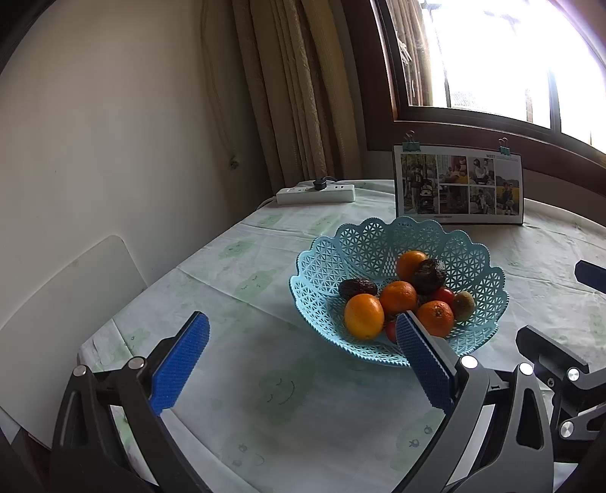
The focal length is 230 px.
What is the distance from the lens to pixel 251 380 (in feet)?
0.615

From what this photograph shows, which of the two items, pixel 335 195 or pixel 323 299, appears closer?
pixel 323 299

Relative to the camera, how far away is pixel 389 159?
801 millimetres

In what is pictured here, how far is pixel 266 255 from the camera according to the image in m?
0.372

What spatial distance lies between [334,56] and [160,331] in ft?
2.892

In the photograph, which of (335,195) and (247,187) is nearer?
(335,195)

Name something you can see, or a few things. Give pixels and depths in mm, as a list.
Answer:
- photo collage card (458, 186): 340 mm
- light blue lattice basket (352, 247): 293 mm
- white power strip (316, 193): 527 mm

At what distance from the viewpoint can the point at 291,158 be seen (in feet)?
2.721

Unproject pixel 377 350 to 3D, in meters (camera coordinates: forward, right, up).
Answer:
(0.184, 0.068, -0.089)

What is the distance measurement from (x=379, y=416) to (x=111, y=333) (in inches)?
14.34

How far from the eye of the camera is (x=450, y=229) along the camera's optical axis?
349 mm

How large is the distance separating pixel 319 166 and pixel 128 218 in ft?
2.100

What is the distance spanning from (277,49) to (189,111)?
382 millimetres

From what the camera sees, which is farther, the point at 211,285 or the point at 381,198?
the point at 381,198

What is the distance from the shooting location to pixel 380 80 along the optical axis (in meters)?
0.641

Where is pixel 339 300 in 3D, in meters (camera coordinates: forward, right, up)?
(0.250, 0.043, -0.057)

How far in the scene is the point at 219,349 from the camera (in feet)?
0.731

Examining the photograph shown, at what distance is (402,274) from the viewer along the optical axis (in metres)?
0.249
